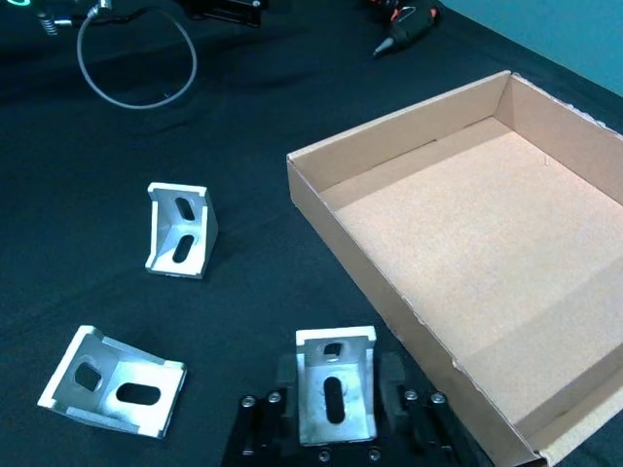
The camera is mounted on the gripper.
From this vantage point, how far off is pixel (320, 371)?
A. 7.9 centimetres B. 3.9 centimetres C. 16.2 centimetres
C

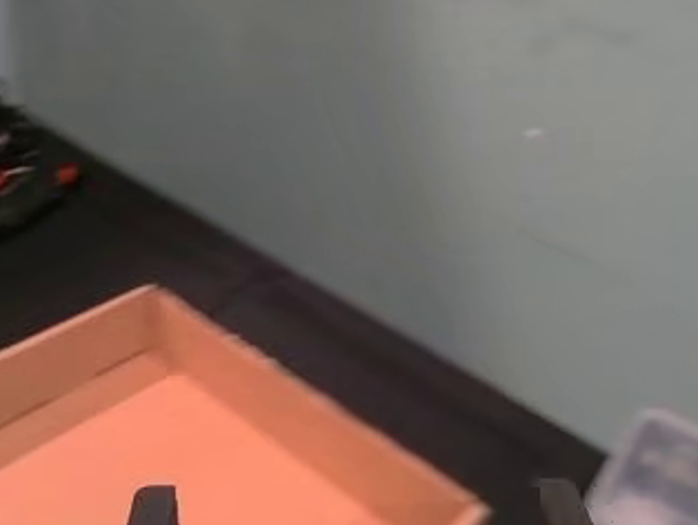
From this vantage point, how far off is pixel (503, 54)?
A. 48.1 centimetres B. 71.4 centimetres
B

